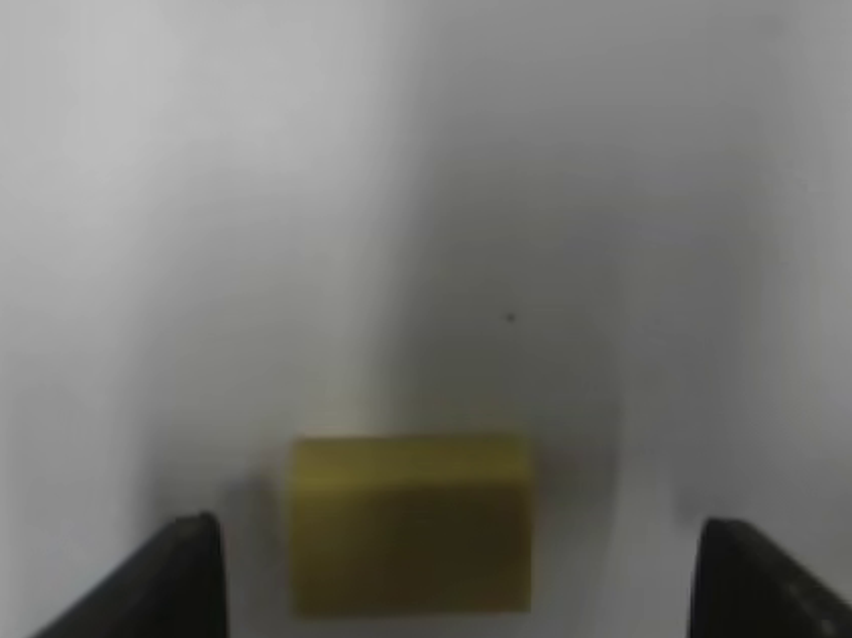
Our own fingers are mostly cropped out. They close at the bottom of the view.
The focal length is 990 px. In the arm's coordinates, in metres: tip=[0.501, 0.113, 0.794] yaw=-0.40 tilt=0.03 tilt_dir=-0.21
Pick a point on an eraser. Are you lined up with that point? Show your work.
Eraser: at (408, 523)
Spot straight below the gripper: (453, 581)
Offset right in the image ≈ -0.005 m
Offset up in the image ≈ 0.008 m
Image right, in the arm's axes = (cos(yaw), sin(yaw)) = (cos(-0.40), sin(-0.40)) = (0.921, -0.389)
Image up, in the arm's axes = (-sin(yaw), cos(yaw)) = (0.389, 0.921)
Move = offset right × image right + offset up × image up = -0.005 × (0.921, -0.389) + 0.008 × (0.389, 0.921) = (-0.001, 0.009) m
Target = tip + move = (0.501, 0.113) + (-0.001, 0.009) = (0.500, 0.122) m
Distance to move = √((-0.001)² + 0.009²) = 0.009 m
Lined up (within 0.02 m)? 0.009 < 0.02, so yes
